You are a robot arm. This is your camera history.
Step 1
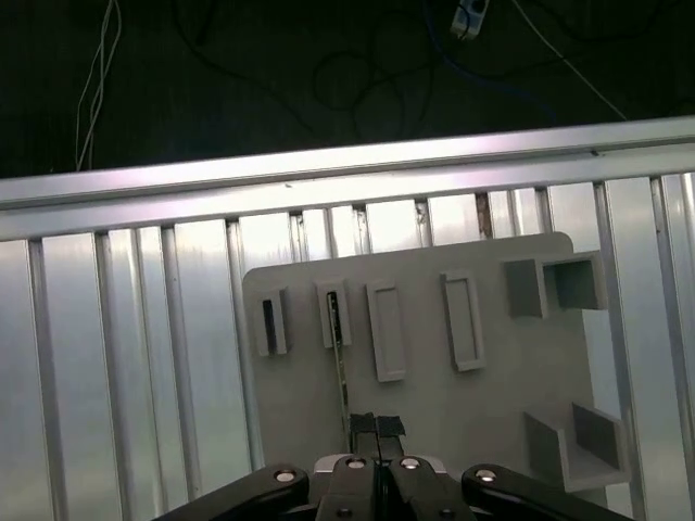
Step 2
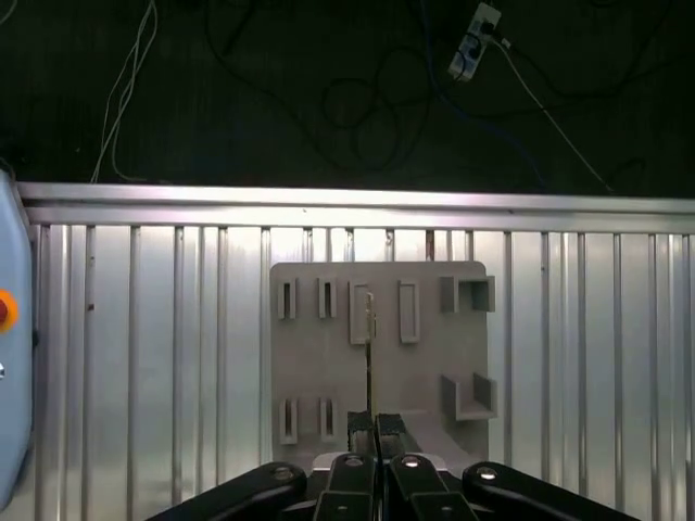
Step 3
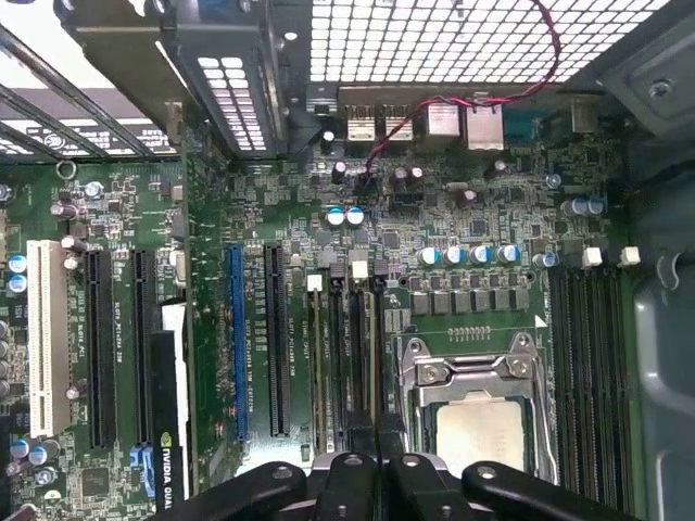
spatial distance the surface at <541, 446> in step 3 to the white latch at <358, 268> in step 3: 13.0 cm
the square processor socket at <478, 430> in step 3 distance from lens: 20.8 cm
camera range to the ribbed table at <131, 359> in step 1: 26.1 cm
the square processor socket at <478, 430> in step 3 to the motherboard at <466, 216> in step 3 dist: 10.6 cm
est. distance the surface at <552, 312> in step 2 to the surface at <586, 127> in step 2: 115.9 cm
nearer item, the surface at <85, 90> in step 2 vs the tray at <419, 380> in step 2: the tray at <419, 380> in step 2
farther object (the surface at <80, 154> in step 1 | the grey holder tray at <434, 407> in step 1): the surface at <80, 154> in step 1
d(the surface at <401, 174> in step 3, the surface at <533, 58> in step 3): 7.2 cm
